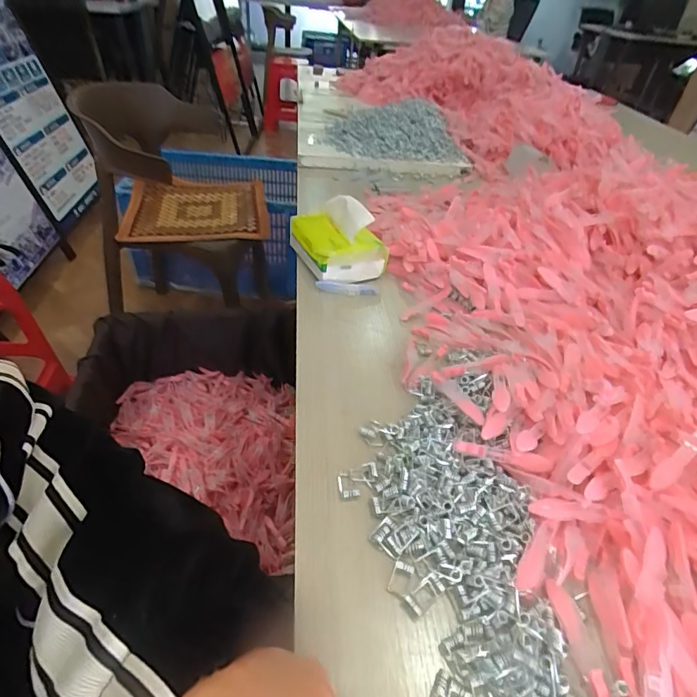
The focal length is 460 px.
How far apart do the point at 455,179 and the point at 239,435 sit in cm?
72.0

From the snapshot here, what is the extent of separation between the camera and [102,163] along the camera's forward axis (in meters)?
1.256

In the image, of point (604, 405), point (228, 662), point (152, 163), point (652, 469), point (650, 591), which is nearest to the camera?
point (228, 662)

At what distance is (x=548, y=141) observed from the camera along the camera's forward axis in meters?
0.955

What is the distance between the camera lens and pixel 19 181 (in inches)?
67.79

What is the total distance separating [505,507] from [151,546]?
9.83 inches

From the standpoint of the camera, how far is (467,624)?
0.296 metres

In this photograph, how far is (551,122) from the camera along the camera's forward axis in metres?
0.940

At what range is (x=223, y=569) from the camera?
0.260 m

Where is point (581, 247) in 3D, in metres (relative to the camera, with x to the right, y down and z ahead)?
(0.284, -0.123, 0.563)

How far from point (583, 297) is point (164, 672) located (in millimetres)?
517

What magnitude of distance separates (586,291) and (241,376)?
0.873 meters

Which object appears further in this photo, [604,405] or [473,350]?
[473,350]

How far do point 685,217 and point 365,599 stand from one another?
56.8 cm

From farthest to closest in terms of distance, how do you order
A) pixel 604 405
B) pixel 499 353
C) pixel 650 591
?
pixel 499 353 → pixel 604 405 → pixel 650 591

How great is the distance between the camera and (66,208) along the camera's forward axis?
204.8 centimetres

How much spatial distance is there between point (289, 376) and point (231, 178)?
1.116m

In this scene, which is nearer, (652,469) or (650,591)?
(650,591)

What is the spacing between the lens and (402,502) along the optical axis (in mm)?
355

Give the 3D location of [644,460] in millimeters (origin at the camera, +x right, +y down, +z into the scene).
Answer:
(232, 87, 362)

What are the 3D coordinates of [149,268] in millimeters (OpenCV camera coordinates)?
(-747, -300, 1737)

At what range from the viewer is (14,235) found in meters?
1.614

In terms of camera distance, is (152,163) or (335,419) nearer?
(335,419)
